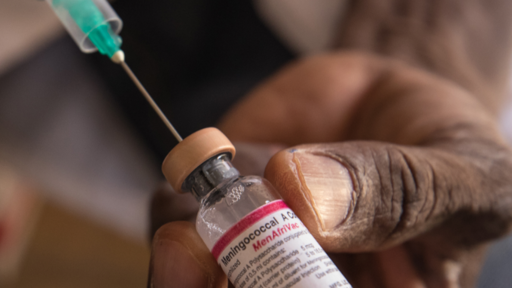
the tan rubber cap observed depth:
8.3 centimetres.
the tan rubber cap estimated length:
1.4 centimetres.
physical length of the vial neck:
1.1 centimetres.
